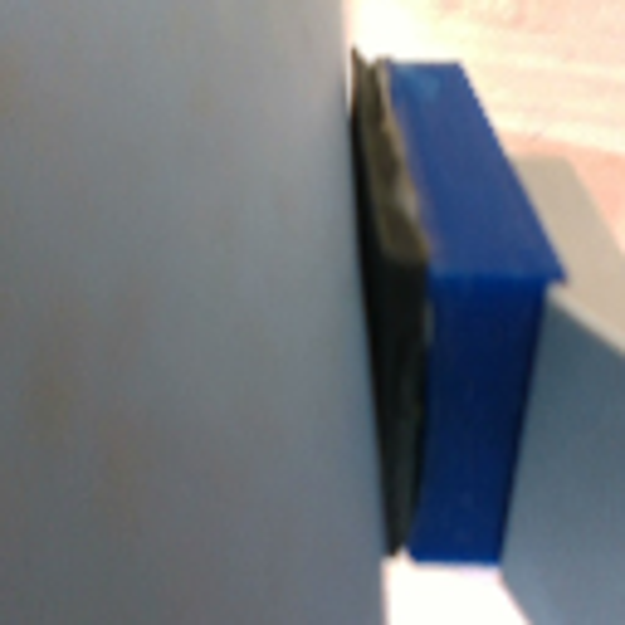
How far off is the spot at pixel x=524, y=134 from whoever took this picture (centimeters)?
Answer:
28.0 cm
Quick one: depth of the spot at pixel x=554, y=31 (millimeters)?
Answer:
262 mm
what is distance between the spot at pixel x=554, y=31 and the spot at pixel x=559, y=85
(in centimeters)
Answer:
1.8 cm
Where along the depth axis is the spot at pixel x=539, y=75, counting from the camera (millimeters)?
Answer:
269 mm
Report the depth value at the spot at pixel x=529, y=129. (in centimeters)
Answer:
27.9 cm
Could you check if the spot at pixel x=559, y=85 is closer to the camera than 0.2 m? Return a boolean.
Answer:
false
